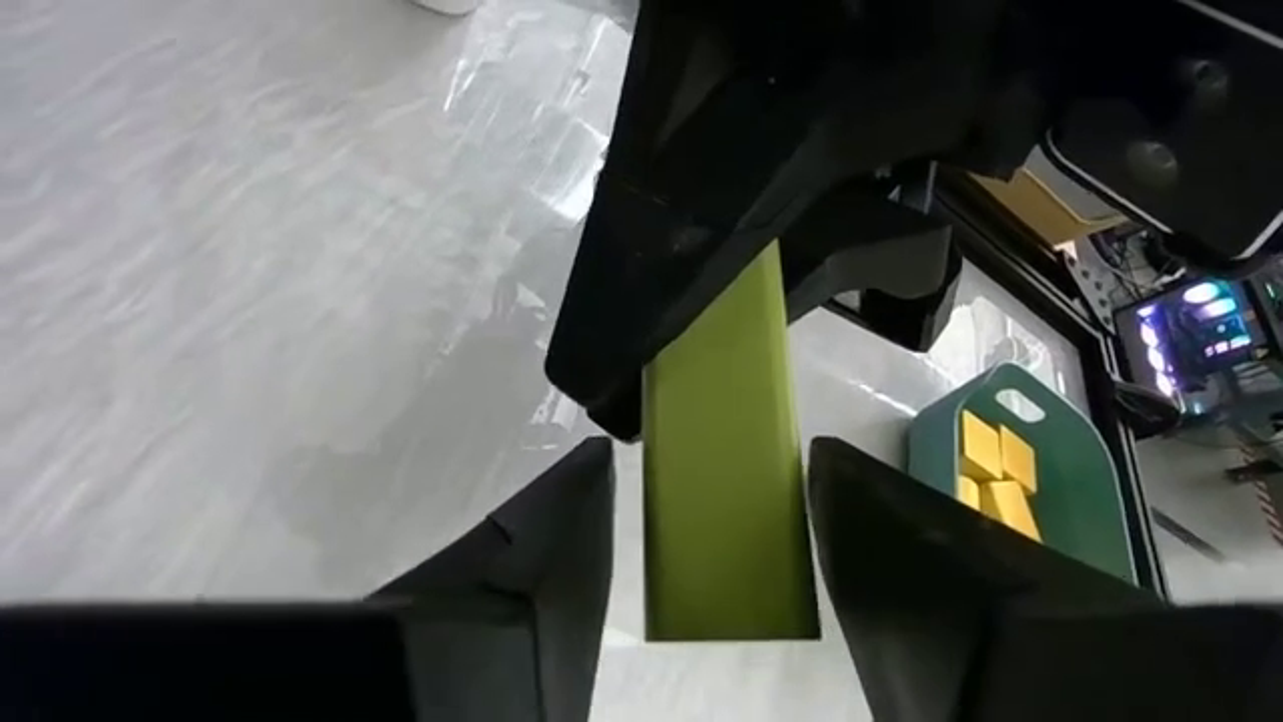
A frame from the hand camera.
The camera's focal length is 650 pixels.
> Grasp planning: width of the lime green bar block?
Approximately 2.3cm
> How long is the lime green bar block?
Approximately 4.8cm
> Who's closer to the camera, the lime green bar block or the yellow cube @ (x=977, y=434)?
The lime green bar block
